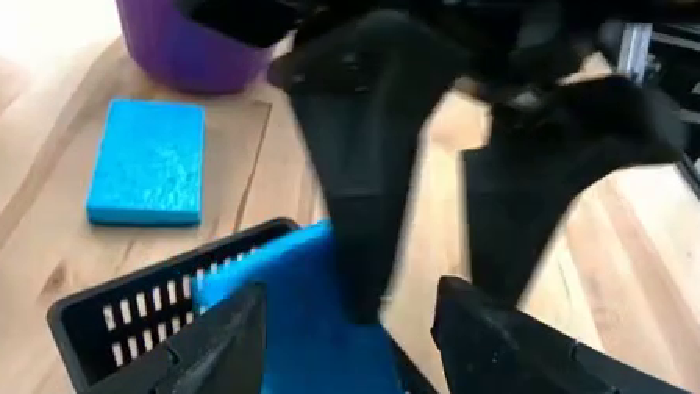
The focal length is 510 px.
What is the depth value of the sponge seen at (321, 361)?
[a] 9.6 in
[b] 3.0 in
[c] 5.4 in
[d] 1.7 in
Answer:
[c]
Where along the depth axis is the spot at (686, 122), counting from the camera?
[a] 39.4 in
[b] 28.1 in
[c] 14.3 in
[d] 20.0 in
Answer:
[b]
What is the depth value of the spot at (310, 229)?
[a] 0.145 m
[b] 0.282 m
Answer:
[a]
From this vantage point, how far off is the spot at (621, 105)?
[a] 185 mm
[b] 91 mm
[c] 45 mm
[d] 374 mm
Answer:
[a]
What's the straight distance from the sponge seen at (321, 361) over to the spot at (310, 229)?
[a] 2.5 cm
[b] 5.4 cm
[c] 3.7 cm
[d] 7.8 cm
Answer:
[c]
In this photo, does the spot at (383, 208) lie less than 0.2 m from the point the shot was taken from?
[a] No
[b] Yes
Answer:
[b]
